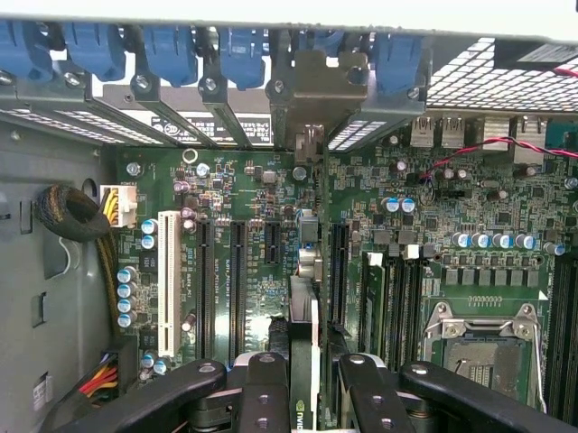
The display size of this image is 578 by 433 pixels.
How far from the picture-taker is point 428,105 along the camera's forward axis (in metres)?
0.18

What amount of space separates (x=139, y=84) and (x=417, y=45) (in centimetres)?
7.8

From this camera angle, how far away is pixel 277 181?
0.22m

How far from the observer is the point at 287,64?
0.10 metres

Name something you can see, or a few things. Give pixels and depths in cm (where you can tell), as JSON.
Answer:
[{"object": "gpu", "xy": [303, 316]}, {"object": "green motherboard", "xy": [244, 189], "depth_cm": 21.6}]

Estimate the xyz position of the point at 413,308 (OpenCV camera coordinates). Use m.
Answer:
(0.079, 0.055, 0.223)

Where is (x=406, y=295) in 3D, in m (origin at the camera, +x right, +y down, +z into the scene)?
(0.074, 0.047, 0.222)

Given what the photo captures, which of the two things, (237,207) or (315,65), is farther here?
(237,207)

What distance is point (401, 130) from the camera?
0.20 metres

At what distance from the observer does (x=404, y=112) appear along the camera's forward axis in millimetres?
109

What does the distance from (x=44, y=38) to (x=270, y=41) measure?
6.3 centimetres

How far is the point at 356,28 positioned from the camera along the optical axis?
0.07m

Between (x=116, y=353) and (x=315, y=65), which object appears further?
(x=116, y=353)

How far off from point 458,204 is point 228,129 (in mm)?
150

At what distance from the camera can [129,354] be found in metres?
0.21

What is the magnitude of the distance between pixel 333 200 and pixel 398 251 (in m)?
0.05

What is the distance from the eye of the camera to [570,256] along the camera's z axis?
22.1 cm

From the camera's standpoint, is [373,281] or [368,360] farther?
[373,281]
